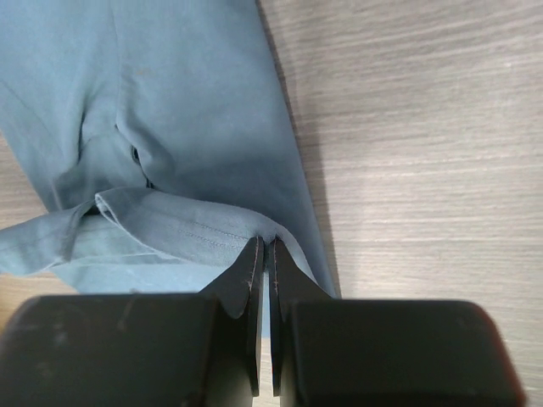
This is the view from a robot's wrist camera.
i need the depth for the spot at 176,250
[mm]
Somewhere near 185 millimeters.

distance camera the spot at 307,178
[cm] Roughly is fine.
Close to 21 centimeters.

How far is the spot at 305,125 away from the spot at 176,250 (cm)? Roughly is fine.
~10 centimeters

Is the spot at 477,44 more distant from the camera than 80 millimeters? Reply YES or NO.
YES.

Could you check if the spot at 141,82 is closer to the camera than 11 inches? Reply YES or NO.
YES.

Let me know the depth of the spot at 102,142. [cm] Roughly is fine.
The spot at 102,142 sits about 23 centimeters away.

